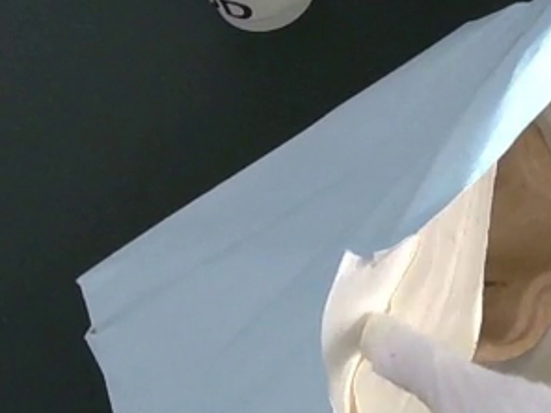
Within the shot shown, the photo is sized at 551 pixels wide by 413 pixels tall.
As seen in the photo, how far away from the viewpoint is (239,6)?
405 millimetres

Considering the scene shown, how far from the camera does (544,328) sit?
0.940ft

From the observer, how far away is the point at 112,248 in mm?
392

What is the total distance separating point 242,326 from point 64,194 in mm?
133

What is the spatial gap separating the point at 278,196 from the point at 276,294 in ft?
0.180

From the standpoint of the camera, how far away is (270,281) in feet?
1.163

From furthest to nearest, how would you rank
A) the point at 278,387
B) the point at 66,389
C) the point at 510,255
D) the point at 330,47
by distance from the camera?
the point at 330,47 → the point at 66,389 → the point at 278,387 → the point at 510,255

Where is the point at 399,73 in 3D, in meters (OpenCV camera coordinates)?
(0.068, -0.072, 0.396)

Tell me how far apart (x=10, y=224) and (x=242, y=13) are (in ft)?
0.562

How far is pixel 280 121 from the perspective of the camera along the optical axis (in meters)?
0.403

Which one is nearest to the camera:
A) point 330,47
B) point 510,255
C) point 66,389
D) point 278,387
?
point 510,255

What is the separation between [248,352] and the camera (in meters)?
0.341

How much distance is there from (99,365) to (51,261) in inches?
2.56

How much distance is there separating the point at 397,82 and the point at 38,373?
0.778 feet

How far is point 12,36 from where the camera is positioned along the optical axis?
1.517 ft

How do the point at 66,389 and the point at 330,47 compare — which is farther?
the point at 330,47

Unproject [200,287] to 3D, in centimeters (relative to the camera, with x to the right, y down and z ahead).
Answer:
(-3.7, 4.0, 36.7)

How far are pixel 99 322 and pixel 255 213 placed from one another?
0.096 meters

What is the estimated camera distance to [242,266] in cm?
36.4

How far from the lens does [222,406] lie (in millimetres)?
335

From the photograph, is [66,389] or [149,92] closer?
[66,389]

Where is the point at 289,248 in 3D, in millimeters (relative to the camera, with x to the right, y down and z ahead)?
(7, 21, 360)
